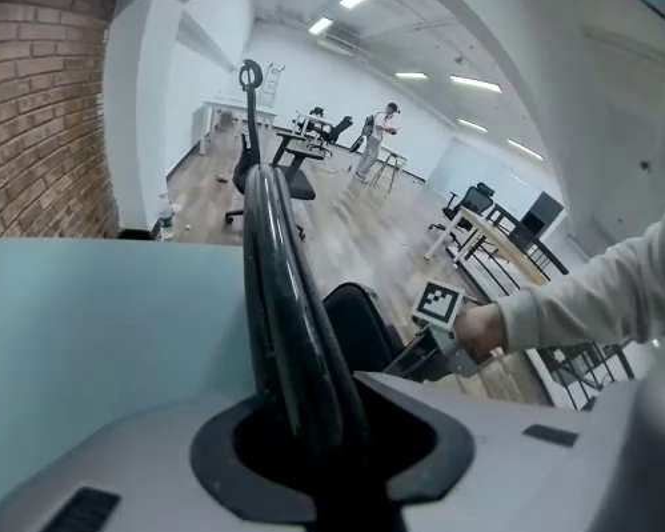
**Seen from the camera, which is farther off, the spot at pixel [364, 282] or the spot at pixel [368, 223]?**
The spot at pixel [368, 223].

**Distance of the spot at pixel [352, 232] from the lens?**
2.24m.

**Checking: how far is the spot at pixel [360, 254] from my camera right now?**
1.97m.

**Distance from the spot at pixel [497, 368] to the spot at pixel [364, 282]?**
1.58m.

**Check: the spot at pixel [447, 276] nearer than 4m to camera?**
Yep.

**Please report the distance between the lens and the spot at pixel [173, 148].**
1.70m.

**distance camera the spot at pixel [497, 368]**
1.49m.

